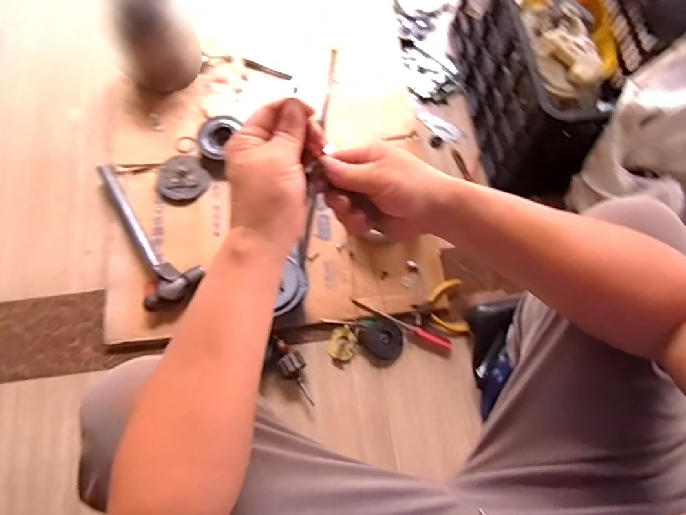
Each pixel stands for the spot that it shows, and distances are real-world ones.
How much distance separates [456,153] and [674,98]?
0.392 meters

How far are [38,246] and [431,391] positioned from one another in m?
0.800

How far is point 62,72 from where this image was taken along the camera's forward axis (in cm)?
114.7

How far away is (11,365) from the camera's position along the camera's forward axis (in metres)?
0.867

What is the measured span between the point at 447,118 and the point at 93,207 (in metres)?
0.766

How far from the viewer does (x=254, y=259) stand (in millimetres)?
372

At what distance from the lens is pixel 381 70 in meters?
1.093

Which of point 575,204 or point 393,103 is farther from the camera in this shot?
point 393,103

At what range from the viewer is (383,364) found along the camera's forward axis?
872 mm

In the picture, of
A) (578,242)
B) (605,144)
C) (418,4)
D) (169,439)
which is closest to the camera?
(169,439)

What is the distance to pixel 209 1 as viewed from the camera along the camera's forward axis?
1.244 meters

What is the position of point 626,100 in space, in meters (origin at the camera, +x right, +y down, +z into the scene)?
(0.444, -0.245, 0.755)

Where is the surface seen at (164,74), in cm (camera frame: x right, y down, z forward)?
(-38.1, -39.2, 103.2)

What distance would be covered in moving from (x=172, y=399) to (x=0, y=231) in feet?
2.805

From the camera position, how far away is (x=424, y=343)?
0.884 metres

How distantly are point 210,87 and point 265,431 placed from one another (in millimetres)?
855

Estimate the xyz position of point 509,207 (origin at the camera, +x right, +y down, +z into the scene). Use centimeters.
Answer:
(14.3, -4.3, 41.5)

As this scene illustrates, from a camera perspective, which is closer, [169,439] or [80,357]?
[169,439]

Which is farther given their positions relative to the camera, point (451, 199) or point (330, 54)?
point (330, 54)

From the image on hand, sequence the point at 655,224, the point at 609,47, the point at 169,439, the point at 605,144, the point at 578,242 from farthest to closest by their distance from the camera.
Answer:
1. the point at 609,47
2. the point at 605,144
3. the point at 655,224
4. the point at 578,242
5. the point at 169,439

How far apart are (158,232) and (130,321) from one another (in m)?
0.178

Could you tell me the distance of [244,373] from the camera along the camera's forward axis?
0.360 meters

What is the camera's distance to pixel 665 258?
390 mm
